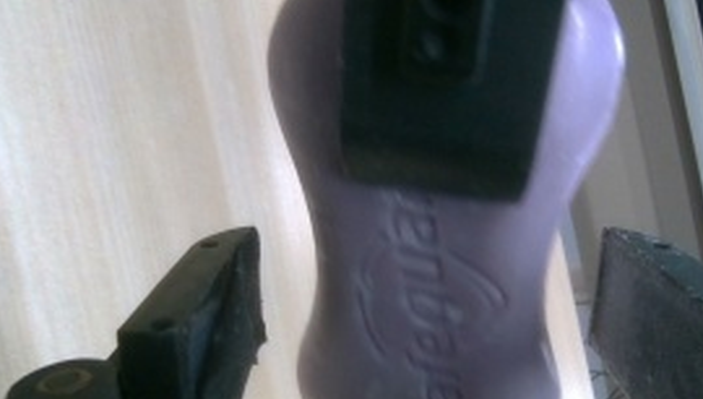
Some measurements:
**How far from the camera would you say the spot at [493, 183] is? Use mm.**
69 mm

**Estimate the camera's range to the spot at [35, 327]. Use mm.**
166 mm

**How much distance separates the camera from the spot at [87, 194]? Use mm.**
186 mm

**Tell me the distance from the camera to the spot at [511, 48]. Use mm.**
61 mm

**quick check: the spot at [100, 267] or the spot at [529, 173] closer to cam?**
the spot at [529, 173]

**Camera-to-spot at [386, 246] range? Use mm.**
88 mm

